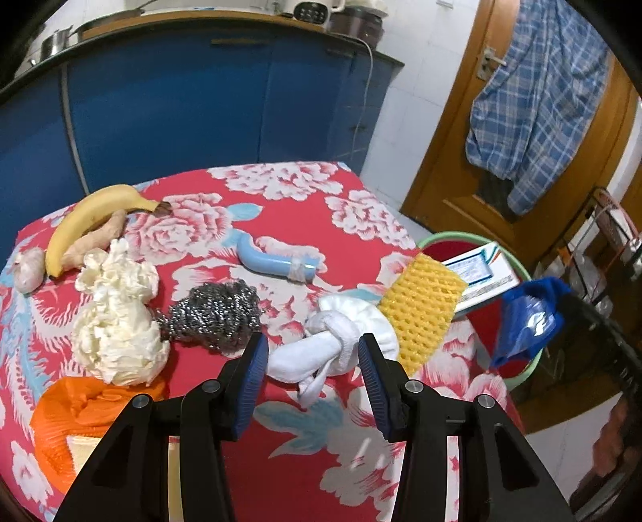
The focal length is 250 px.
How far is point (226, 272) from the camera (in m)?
0.197
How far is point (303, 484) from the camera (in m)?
0.108
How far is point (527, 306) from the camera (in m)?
0.142
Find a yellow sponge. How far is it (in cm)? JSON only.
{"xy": [420, 303], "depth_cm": 17.4}
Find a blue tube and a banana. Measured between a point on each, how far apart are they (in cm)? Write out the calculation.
Blue tube: pixel (255, 259), depth ~ 19.4 cm
Banana: pixel (125, 194), depth ~ 20.5 cm
Difference across the image ~ 18.0 cm
Depth difference = 20.5 - 19.4 = 1.1 cm
Distance = sqrt(difference across the image**2 + depth difference**2) = sqrt(18.0**2 + 1.1**2) = 18.0 cm
